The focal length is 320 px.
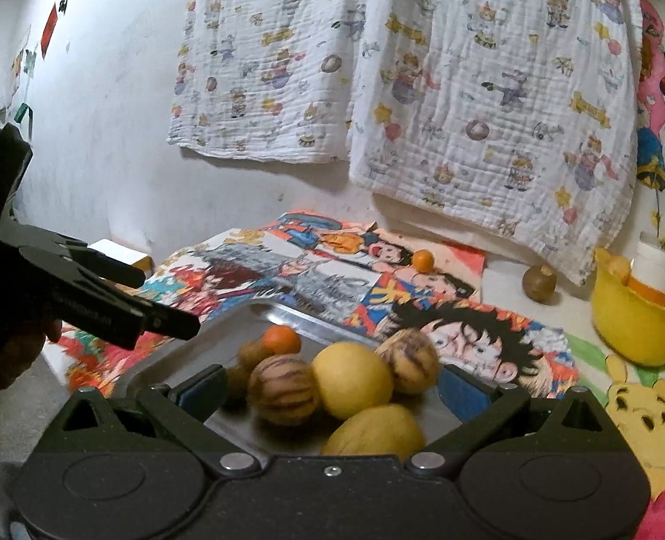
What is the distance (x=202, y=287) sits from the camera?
359mm

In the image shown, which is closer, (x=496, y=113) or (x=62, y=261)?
(x=62, y=261)

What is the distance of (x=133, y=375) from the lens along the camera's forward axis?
0.21m

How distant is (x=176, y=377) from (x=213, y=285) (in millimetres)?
146

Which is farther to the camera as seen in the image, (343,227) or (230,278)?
(343,227)

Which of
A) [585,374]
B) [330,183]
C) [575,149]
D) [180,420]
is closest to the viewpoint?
[180,420]

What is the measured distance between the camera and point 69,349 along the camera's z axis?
0.717 feet

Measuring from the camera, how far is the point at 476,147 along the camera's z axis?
0.43 meters

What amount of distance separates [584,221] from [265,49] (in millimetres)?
647

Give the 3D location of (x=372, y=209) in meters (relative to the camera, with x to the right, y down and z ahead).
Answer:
(0.067, -0.103, 0.544)

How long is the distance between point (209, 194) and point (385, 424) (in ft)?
2.38

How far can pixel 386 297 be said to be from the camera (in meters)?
0.39

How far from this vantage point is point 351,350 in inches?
8.63

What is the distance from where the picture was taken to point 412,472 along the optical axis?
5.1 centimetres

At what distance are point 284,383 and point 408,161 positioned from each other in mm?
396

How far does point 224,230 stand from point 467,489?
787 millimetres

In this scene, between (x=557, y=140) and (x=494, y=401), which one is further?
(x=557, y=140)

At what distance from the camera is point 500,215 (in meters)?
0.45

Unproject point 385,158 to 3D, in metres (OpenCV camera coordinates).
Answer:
(0.079, -0.170, 0.468)

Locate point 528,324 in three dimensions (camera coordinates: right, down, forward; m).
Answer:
(0.247, 0.066, 0.353)

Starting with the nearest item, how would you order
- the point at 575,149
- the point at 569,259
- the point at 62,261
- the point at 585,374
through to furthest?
the point at 62,261 → the point at 585,374 → the point at 575,149 → the point at 569,259

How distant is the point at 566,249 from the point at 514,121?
8.25 inches

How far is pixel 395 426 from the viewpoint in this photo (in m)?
0.16
